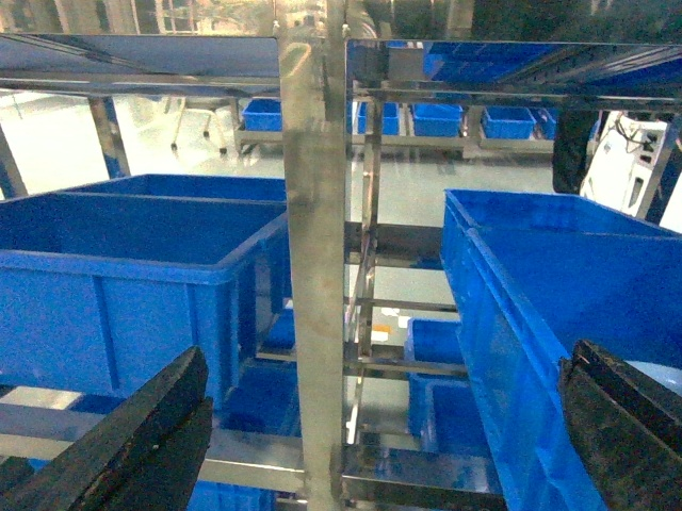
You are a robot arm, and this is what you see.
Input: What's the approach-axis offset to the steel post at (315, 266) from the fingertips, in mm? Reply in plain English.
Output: Along the tool axis, the steel post at (315, 266) sits beyond the tool tip by 177 mm.
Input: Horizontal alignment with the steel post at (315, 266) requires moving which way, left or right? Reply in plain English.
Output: Horizontally, the steel post at (315, 266) is offset from the gripper to the left.
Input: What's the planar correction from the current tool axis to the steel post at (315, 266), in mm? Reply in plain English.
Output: In the gripper's own frame, pointing the fingers straight at the steel post at (315, 266) calls for a shift of 32 mm left and 79 mm down.
